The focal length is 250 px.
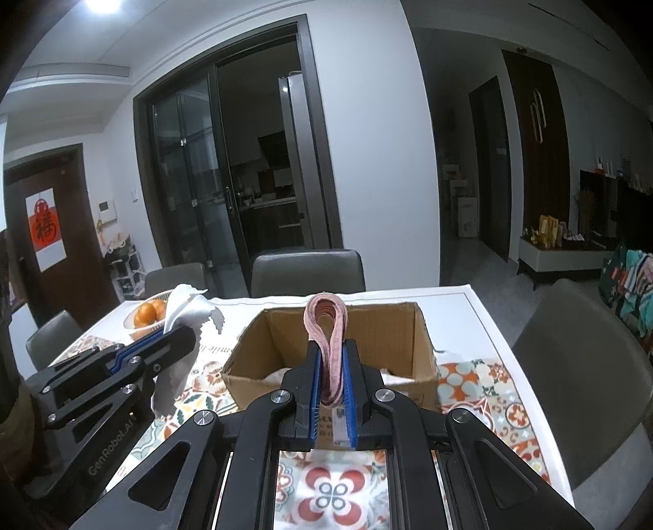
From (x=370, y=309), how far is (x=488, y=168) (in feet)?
10.667

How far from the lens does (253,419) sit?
66mm

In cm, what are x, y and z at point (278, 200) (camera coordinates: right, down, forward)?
(-73.2, -114.0, 340.5)

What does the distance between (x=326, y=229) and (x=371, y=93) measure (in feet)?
2.947

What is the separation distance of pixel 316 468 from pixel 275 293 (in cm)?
57.6

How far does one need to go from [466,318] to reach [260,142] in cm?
365.6

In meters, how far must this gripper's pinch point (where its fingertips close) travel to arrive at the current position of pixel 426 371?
0.163

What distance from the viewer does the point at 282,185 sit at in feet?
11.967

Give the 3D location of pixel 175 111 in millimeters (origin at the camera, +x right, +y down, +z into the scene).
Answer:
(-1204, -1324, 1351)

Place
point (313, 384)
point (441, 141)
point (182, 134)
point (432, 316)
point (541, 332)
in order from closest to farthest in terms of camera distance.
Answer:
point (313, 384) → point (541, 332) → point (432, 316) → point (182, 134) → point (441, 141)

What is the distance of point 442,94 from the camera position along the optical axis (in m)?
2.624

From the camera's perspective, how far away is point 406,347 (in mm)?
362

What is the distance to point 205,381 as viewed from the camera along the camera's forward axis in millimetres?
444

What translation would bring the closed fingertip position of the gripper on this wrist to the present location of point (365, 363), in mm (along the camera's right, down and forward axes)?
(55, 96, 259)

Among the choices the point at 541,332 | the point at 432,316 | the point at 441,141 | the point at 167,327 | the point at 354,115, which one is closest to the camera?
the point at 167,327

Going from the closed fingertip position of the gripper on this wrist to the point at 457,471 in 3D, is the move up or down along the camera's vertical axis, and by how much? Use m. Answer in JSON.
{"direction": "down", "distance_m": 0.016}

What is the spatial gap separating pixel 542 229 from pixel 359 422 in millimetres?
2526

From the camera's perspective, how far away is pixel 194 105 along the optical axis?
132.4cm

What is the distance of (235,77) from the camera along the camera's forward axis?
182.5 cm

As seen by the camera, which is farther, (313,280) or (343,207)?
(343,207)

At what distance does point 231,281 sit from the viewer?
75.48 inches

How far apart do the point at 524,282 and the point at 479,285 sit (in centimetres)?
51.7

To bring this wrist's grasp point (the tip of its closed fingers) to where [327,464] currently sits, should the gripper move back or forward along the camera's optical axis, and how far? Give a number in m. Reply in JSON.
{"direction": "forward", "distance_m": 0.141}

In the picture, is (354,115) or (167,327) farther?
(354,115)

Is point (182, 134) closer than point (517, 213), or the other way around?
point (182, 134)

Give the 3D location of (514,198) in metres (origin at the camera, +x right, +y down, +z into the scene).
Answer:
(1.888, -0.841, 1.963)

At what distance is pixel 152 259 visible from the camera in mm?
1823
